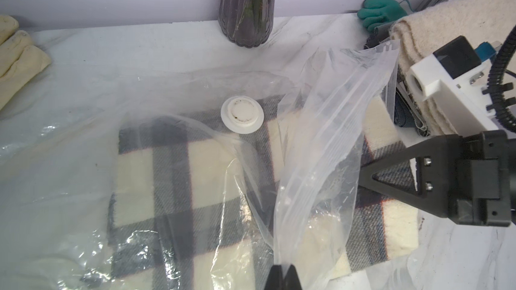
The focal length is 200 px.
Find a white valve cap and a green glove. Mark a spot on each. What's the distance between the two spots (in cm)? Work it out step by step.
White valve cap: at (242, 110), depth ≈ 27.7 cm
Green glove: at (382, 10), depth ≈ 52.9 cm
Difference across the image ≈ 43.8 cm
Depth difference = 52.9 - 27.7 = 25.2 cm
Straight-line distance = √(difference across the image² + depth difference²) = √(43.8² + 25.2²) = 50.5 cm
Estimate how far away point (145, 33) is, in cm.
34.7
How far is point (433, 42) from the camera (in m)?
0.379
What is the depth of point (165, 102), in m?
0.319
